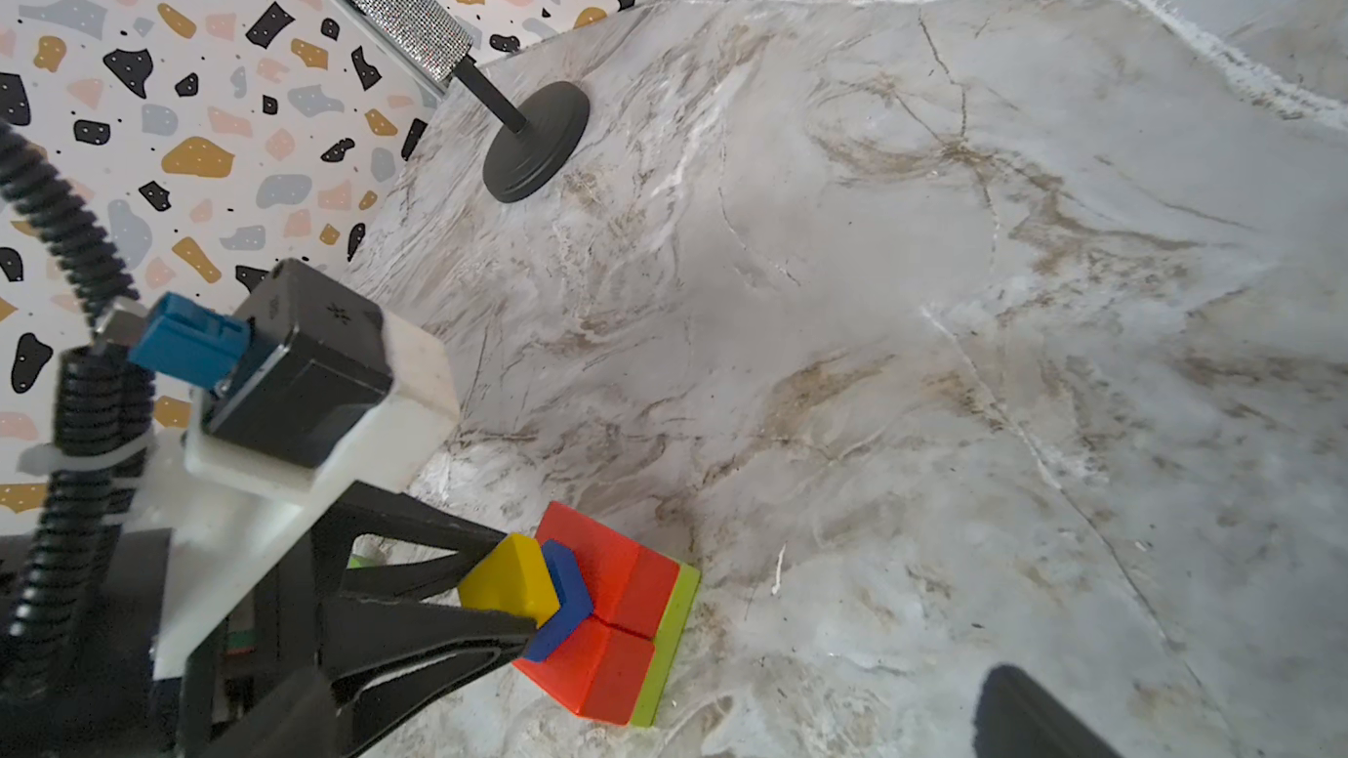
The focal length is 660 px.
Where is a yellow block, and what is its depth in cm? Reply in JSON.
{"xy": [511, 583], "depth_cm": 23.4}
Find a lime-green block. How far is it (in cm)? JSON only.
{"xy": [668, 636], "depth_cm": 26.7}
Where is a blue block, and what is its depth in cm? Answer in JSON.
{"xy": [577, 608], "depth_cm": 24.6}
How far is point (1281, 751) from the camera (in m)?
0.162
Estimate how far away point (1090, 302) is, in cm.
23.8
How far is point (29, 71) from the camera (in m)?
0.601
